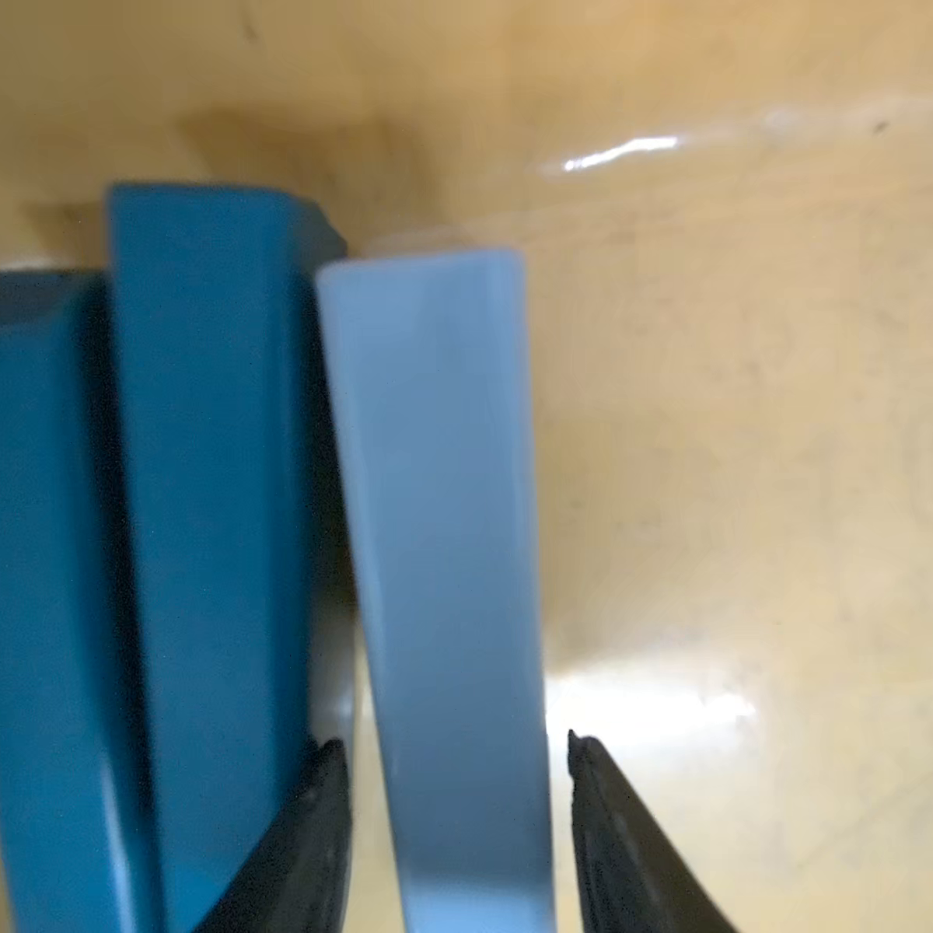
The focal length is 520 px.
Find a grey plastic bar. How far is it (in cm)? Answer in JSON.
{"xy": [442, 525], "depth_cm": 7.0}
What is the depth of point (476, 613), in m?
0.072
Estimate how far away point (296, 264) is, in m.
0.070
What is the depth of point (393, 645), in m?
0.074
